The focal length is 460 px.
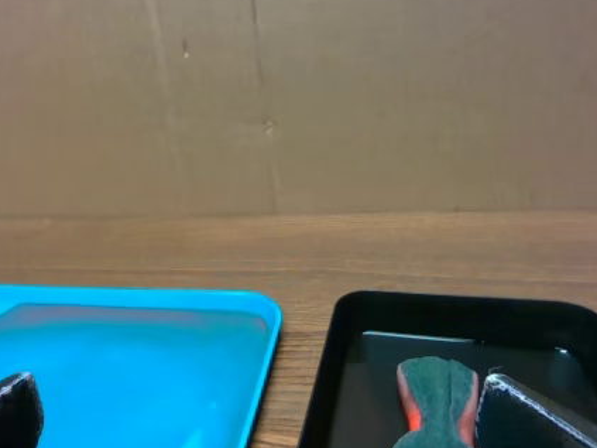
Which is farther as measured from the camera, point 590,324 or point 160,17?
point 160,17

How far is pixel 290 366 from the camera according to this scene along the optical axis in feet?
1.216

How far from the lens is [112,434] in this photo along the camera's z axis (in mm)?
313

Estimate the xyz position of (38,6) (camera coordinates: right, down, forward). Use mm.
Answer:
(-355, -298, 597)

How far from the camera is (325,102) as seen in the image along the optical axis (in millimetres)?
589

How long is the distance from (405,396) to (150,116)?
0.506 m

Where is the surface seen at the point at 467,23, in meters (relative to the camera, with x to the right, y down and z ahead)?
(0.187, -0.223, 0.529)

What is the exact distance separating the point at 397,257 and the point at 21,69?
1.937 ft

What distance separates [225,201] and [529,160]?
1.310ft

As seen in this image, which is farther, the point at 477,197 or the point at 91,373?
the point at 477,197

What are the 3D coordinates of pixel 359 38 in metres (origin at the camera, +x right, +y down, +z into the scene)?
(0.070, -0.219, 0.553)

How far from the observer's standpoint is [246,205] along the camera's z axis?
667 millimetres

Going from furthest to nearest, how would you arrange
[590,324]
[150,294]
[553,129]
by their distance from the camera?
1. [553,129]
2. [150,294]
3. [590,324]

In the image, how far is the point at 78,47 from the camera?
0.611 m

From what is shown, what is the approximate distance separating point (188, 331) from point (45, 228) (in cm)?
41.5

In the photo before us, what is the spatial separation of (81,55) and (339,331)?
526 mm

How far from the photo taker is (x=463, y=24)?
53.1 centimetres

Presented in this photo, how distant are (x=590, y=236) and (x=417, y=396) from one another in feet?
1.127

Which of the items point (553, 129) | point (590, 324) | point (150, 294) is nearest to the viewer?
point (590, 324)

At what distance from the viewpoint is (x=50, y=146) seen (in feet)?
2.236

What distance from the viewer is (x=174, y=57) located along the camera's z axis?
0.596 metres

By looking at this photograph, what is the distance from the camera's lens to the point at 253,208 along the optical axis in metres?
0.667

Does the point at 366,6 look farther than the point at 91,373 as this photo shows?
Yes
